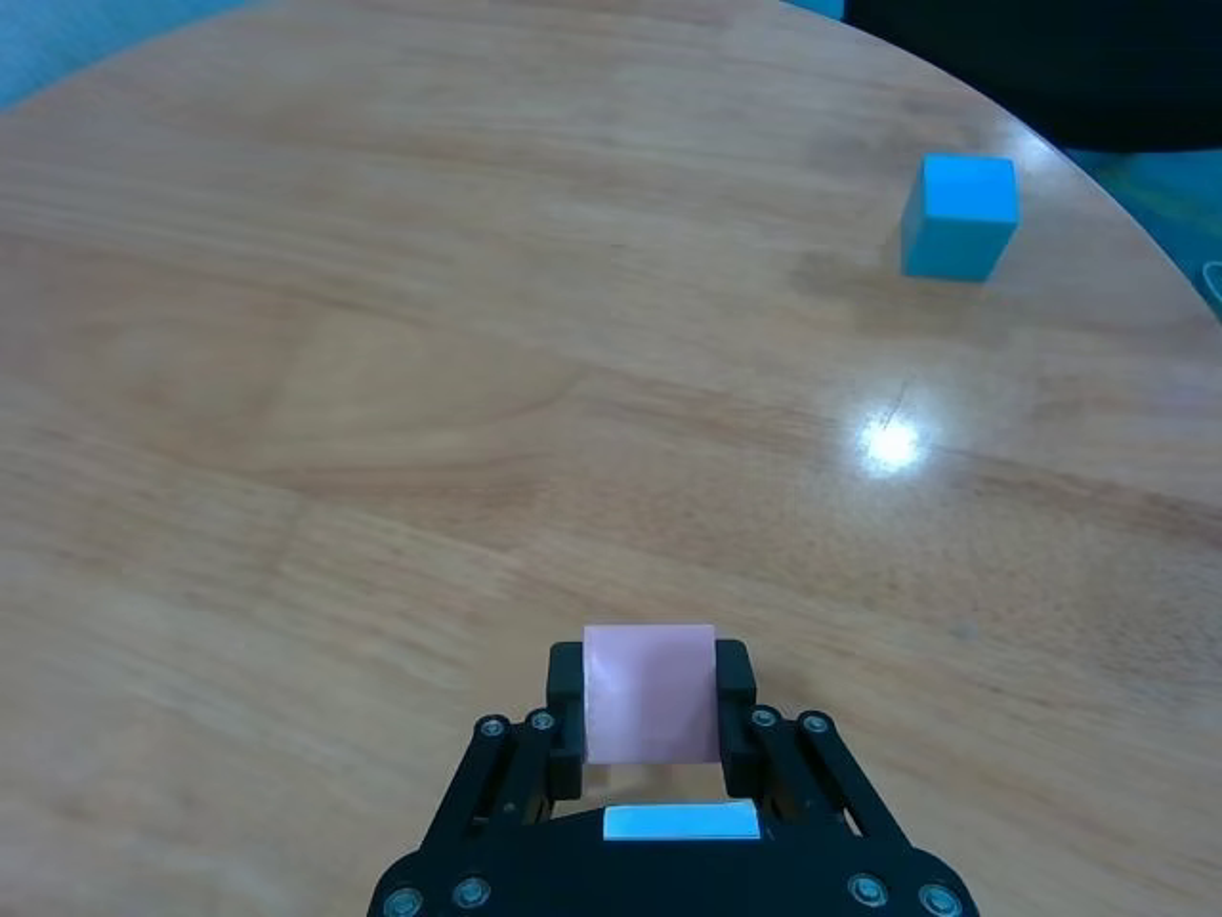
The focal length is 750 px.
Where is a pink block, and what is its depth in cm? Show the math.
Pixel: (652, 673)
Opposite edges: (649, 626), (652, 763)
Size in the image = √((652 - 649)² + (763 - 626)²) = 137 px
True size ≈ 2.9 cm
Distance = focal length × true size / size in the image = 750 × 2.9 / 137 = 15.9 cm
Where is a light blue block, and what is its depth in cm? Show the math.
Pixel: (961, 214)
Opposite edges: (960, 155), (960, 279)
Size in the image = 279 - 155 = 124 px
True size ≈ 4.3 cm
Distance = focal length × true size / size in the image = 750 × 4.3 / 124 = 26.0 cm
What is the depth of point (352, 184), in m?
0.321
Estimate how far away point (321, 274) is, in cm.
29.9
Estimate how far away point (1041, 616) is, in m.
0.218
